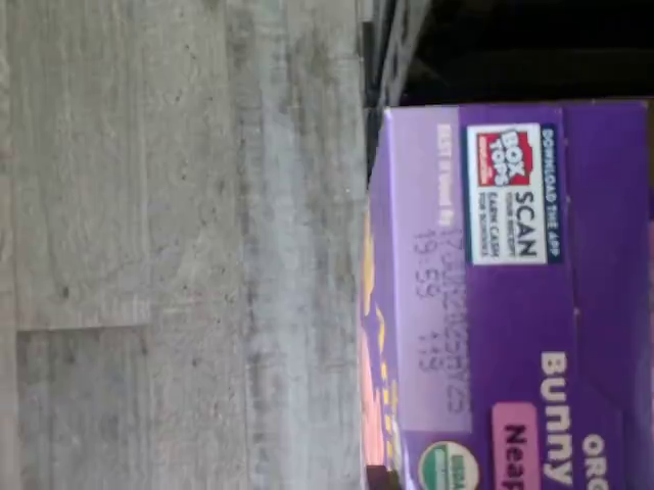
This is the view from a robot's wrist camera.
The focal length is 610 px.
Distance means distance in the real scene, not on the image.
distance from the spot at column 319, row 271 to the spot at column 166, row 349:
109mm
distance from the spot at column 115, row 291 to the spot at column 123, row 248:
28mm
distance from the spot at column 258, row 60 to the spot at column 54, row 418:
261mm
the spot at column 319, row 271 depth value:
396mm
viewer distance to the spot at column 123, row 248:
395mm
depth of the spot at column 258, row 60:
404mm
